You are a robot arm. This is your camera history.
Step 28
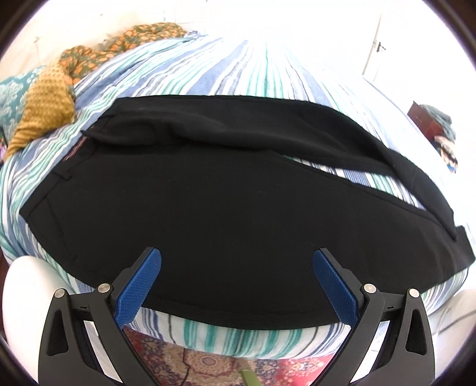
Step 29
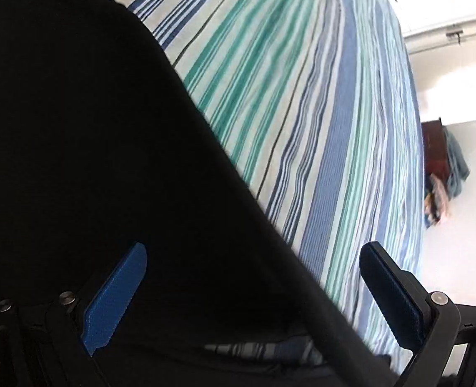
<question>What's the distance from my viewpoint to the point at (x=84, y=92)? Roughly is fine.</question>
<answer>About 0.12 metres.</answer>
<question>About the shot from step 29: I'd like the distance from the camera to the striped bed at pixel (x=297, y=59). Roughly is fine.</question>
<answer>Somewhere near 0.26 metres.</answer>
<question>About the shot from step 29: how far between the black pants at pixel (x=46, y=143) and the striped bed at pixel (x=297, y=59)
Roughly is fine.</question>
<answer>0.26 metres or so.</answer>
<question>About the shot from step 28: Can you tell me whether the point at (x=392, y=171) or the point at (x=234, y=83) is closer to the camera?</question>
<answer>Going with the point at (x=392, y=171).</answer>
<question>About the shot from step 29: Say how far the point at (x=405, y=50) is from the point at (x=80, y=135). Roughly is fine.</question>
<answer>~1.41 metres</answer>
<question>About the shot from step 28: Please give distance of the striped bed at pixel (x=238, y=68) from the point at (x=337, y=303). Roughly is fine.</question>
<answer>That's roughly 0.65 metres.</answer>
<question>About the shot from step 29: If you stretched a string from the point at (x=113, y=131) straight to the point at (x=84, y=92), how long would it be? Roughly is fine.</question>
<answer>Best guess: 0.03 metres.</answer>
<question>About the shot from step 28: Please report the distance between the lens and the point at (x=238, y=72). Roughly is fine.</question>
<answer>It's 0.48 metres away.</answer>
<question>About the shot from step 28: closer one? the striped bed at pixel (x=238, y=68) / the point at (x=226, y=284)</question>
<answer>The nearer one is the point at (x=226, y=284).</answer>
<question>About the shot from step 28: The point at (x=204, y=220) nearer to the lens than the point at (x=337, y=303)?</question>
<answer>no</answer>
